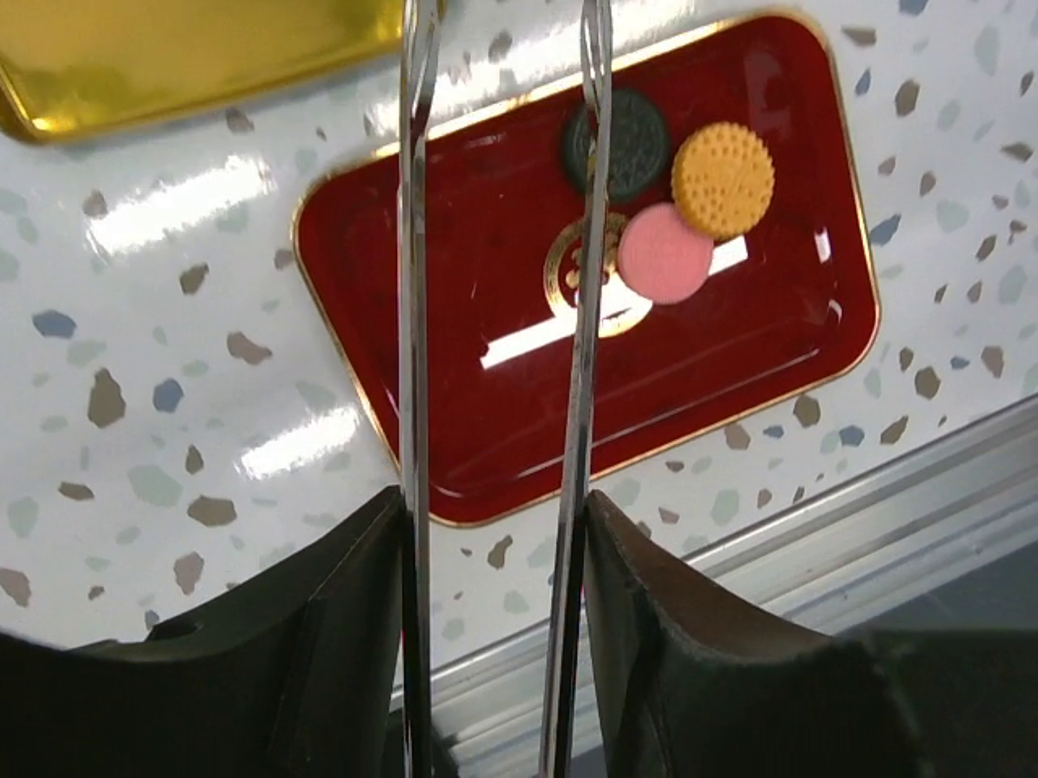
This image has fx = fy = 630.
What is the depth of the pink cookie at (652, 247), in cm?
29.5
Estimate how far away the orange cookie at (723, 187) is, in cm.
26.5
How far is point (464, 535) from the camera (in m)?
0.32
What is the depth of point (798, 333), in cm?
31.6
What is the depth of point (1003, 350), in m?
0.34
